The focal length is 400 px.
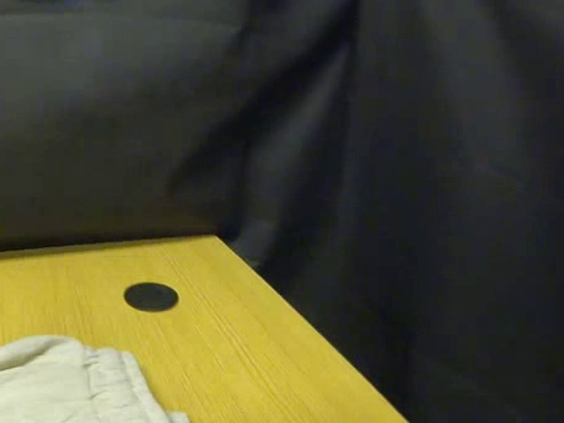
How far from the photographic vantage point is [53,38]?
335 mm

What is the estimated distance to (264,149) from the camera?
587 mm

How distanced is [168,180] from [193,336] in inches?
9.75

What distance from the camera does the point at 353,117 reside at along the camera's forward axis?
0.710 metres

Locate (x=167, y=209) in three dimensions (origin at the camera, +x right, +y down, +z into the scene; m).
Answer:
(-0.150, -0.004, 0.505)

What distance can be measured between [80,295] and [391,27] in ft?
2.360

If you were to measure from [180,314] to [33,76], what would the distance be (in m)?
0.320

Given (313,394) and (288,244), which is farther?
(288,244)

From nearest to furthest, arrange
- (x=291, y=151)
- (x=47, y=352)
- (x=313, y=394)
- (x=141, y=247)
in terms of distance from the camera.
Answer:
(x=47, y=352), (x=313, y=394), (x=141, y=247), (x=291, y=151)

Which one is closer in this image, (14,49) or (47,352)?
(47,352)

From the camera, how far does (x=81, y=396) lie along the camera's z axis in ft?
0.601

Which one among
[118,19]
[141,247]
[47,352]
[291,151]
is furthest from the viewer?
[291,151]

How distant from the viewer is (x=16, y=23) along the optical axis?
11.95 inches

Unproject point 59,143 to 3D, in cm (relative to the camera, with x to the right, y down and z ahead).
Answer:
(-23.3, -9.4, 37.5)

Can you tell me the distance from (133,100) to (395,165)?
1.534 ft

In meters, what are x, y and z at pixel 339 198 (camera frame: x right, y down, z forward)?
(0.108, -0.029, 0.728)

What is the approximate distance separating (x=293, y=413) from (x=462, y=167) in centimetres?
54.2

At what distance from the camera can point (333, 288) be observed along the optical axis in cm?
75.2

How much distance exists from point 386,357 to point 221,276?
40.5 centimetres

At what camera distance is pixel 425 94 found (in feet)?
2.138

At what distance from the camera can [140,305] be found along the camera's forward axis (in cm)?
34.7

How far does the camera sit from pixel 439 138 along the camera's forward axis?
25.59 inches
